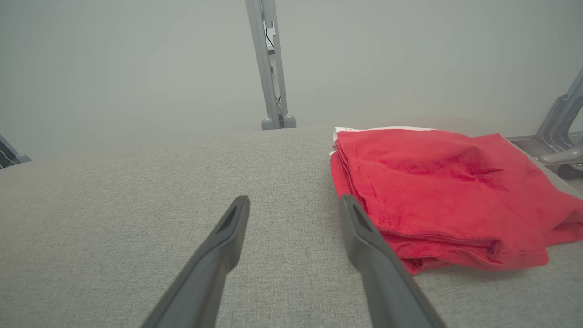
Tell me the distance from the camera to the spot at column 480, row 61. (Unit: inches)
Estimated at 25.2in.
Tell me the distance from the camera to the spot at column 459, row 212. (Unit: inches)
Estimated at 7.0in.
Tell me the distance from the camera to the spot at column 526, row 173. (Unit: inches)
Estimated at 8.8in.
